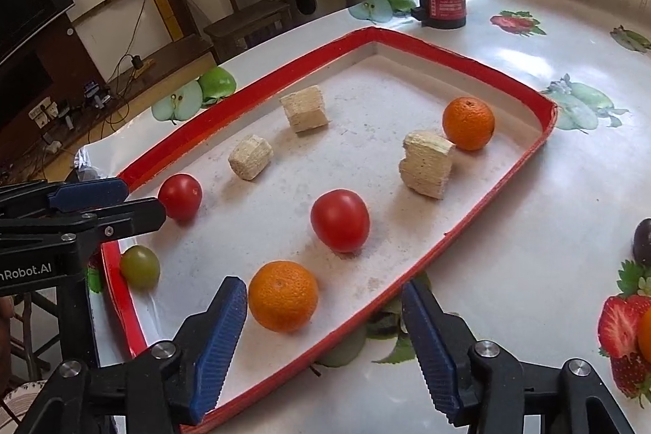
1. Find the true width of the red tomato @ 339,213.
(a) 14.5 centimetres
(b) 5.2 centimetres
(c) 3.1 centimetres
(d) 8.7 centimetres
c
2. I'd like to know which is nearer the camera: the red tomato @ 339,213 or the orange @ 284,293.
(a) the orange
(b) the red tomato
a
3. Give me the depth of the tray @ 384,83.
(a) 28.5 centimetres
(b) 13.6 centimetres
a
